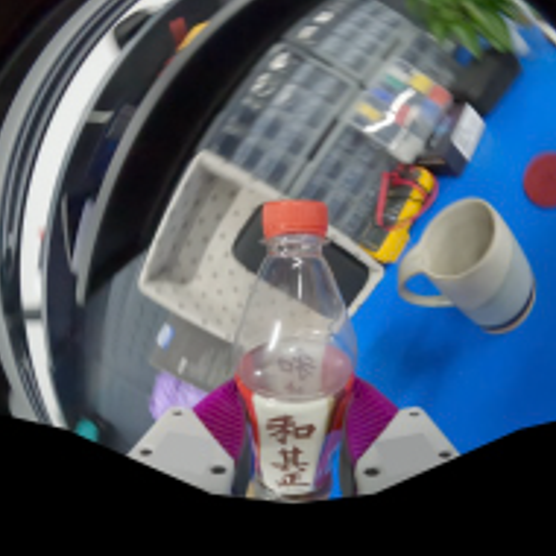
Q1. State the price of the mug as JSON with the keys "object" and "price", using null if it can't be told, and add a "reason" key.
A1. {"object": "mug", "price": null, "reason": "The price can't be told from the photo."}

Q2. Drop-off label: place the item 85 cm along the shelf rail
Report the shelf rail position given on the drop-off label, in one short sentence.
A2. The label gives a position of 85 cm along the shelf rail.

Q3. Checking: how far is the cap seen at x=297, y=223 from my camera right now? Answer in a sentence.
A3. The photo places the cap seen at x=297, y=223 at a depth of 102 mm.

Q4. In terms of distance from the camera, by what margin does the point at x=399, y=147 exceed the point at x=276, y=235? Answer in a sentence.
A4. From the viewpoint, the point at x=399, y=147 is farther than the point at x=276, y=235 by approximately 247 mm.

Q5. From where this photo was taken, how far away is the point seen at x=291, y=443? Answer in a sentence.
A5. From the viewpoint of this photo, the point seen at x=291, y=443 is 102 mm away.

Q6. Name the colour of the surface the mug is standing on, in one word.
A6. Blue

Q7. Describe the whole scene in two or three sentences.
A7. A gripper with purple finger pads holds a clear plastic bottle with a red-orange cap and a label with Chinese characters. Behind it are a pale perforated bin, a beige mug and a yellow device with a red cable on a blue surface. Clear storage compartments and a green plant are visible farther back.

